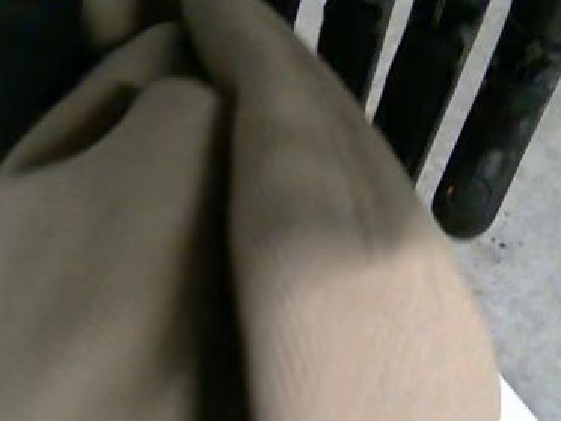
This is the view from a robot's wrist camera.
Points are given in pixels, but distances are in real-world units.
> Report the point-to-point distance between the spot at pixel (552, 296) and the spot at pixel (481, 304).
I get 6.1 cm.
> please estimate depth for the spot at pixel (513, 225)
The camera is 54.8 cm from the spot at pixel (513, 225).
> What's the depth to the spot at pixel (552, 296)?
It's 53.0 cm away.
